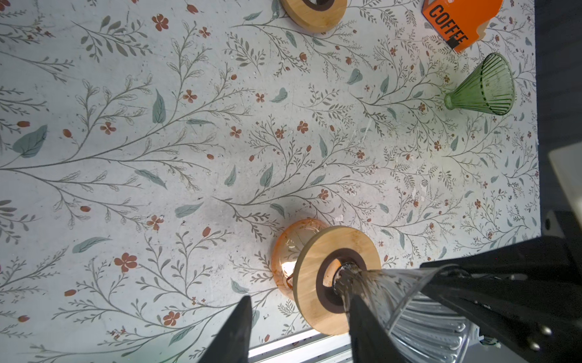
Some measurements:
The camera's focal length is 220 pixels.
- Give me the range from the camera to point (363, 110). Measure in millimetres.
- Along the camera's viewing axis, point (363, 110) is 351 mm out.
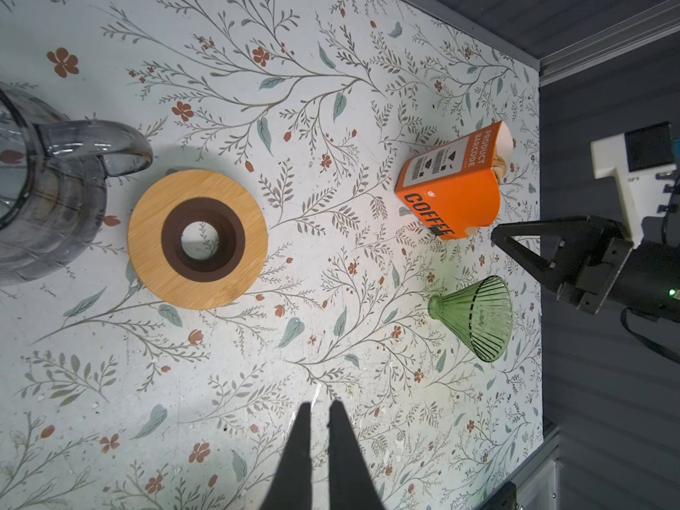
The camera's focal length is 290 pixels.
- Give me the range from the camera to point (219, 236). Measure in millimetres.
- Along the camera's viewing axis, point (219, 236) is 239 mm out.
